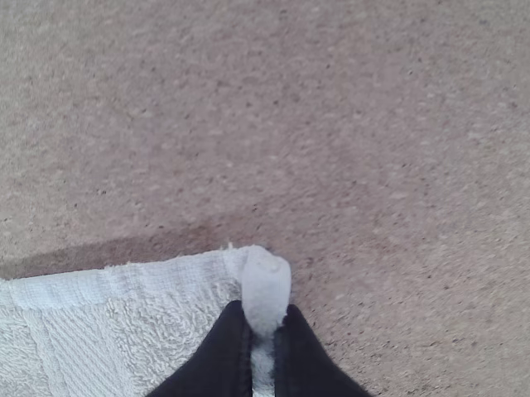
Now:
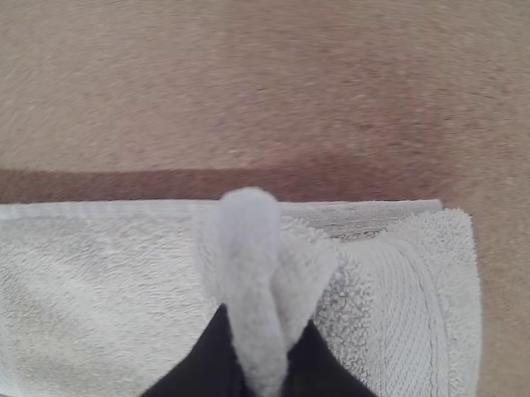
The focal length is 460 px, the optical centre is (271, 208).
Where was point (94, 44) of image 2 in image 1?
out of view
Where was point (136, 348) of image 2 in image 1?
out of view
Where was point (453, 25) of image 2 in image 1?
[424, 231]
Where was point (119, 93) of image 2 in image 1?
out of view
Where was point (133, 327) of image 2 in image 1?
out of view
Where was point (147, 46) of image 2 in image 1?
out of view
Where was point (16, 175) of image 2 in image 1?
out of view
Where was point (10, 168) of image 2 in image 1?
out of view
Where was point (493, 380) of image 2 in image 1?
out of view
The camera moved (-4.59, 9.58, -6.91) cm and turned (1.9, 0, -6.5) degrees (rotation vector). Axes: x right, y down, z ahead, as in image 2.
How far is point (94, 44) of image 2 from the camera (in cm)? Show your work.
In image 1: out of view, so can't triangulate
Depth by eye ≈ 17.7 cm
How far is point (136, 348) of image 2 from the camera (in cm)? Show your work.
In image 1: out of view, so can't triangulate
Depth by eye ≈ 14.7 cm
